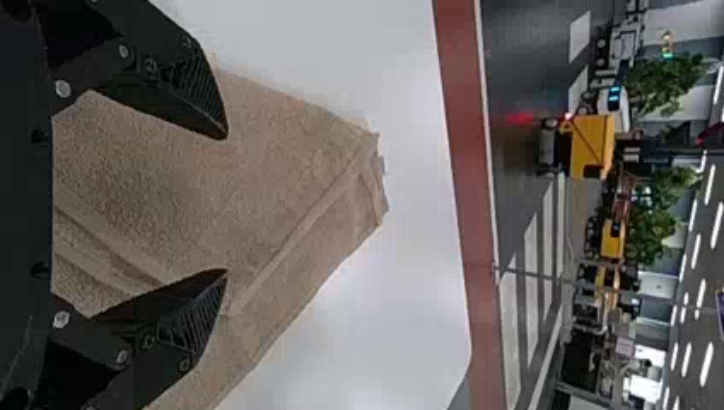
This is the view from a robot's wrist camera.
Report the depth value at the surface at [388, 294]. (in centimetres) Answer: ~46.7 centimetres
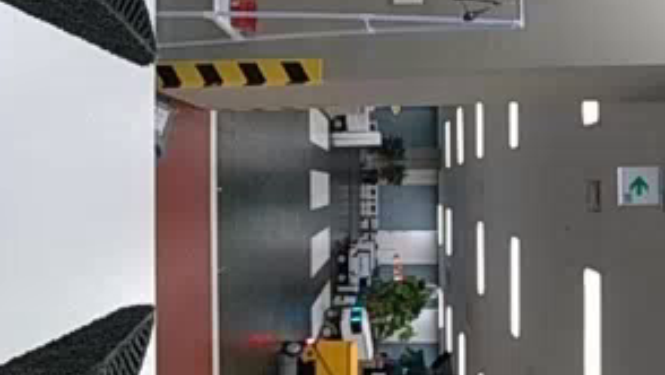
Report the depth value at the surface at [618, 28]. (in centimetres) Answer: ~188.6 centimetres
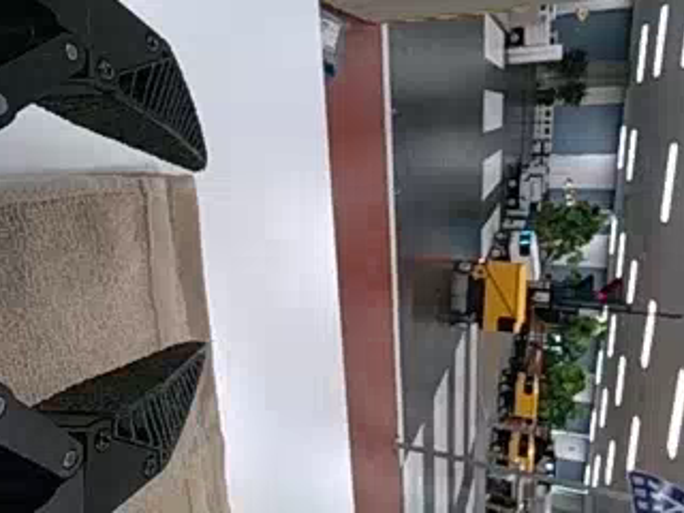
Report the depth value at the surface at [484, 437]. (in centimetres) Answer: ~750.2 centimetres
